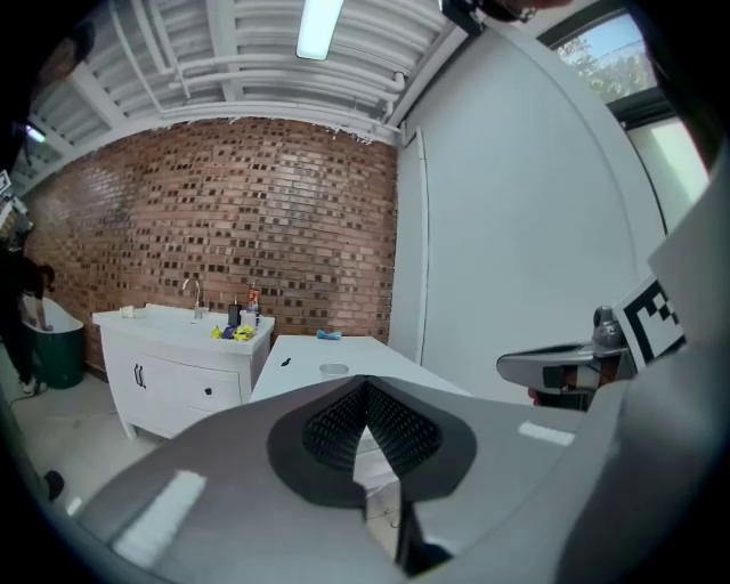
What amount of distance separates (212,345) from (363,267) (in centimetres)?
100.5

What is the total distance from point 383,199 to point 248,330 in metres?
1.32

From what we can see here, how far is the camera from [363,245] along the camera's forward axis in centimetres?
125.0

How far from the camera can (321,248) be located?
1150 mm

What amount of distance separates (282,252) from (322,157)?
83.1 centimetres

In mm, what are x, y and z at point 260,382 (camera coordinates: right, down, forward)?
(-296, 264, 412)

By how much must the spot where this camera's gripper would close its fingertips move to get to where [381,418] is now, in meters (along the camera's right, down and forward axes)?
(0.002, 0.022, -0.023)

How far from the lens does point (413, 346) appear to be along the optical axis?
3.301 feet

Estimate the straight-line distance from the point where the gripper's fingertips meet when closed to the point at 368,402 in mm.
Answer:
22

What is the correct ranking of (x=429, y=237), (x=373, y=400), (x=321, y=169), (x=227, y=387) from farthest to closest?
(x=321, y=169), (x=429, y=237), (x=227, y=387), (x=373, y=400)

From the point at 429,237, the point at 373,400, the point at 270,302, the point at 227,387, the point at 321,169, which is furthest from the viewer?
the point at 321,169

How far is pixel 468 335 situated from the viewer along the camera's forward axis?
2.175 feet

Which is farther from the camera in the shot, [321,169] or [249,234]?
[321,169]

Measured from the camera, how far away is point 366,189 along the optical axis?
126.3 centimetres

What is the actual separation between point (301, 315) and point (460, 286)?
3.141 ft

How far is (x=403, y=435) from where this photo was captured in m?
0.07

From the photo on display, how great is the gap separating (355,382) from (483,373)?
0.72 metres

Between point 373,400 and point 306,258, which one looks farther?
point 306,258

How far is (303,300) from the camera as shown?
1113 millimetres

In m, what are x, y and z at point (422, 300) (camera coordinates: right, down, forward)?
(0.325, 0.059, 0.934)

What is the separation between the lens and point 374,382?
9.8 cm

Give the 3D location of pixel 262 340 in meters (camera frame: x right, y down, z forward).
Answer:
(-0.497, 0.247, 0.752)

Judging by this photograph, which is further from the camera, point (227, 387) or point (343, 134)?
point (343, 134)

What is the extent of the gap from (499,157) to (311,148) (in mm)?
1296

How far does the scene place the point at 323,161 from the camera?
1148mm

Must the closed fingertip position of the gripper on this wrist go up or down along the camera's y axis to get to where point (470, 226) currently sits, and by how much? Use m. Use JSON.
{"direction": "up", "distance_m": 0.346}

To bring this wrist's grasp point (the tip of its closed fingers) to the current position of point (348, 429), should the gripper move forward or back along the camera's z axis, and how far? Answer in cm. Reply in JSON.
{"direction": "back", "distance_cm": 2.8}
